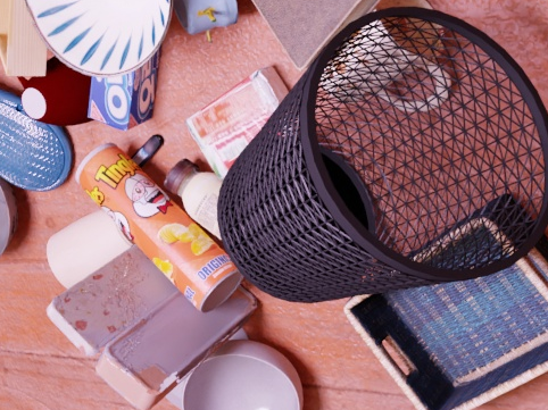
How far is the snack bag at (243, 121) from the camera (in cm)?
107.1
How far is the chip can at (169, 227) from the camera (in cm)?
113.4
